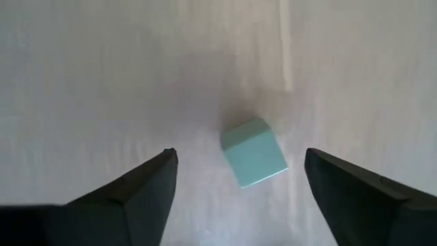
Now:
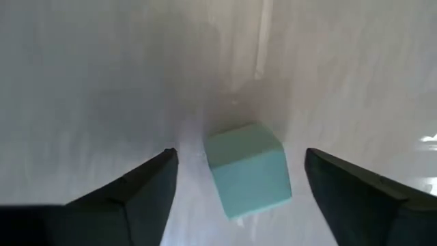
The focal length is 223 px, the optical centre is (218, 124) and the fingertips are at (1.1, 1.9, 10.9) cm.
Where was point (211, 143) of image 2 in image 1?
[224, 135]
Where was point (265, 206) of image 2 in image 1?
[268, 175]
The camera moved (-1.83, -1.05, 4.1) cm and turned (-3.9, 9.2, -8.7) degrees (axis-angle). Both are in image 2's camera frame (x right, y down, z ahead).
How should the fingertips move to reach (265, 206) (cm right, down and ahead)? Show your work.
Match in image 1: (268, 175)
Lens distortion: small
With the camera's turn undone = (268, 175) rotated by (3.9, -9.2, 8.7) degrees = (224, 162)
Shift in y = 162 - 206 = -44 px
Pixels from centre = 162 - 124 = 38 px
Depth = (focal length * move down - pixels from centre * move ahead) / shift = (223 * (-1.05) - 38 * 4.1) / (-44) = (-234.15 - 155.8) / (-44) = -389.95 / (-44) = 8.9 cm
Right of the camera = (x - centre x) * depth / focal length = (265 - 218) * 8.9 / 223 = 1.9 cm
Down from the camera = (y - centre y) * depth / focal length = (206 - 124) * 8.9 / 223 = 3.3 cm
From the fingertips = (right, down, depth) - fingertips = (1.9, 3.3, 8.9) - (1.1, 1.9, 10.9) = (0.8, 1.4, -2.0) cm
Is that point where the fingertips would close? yes
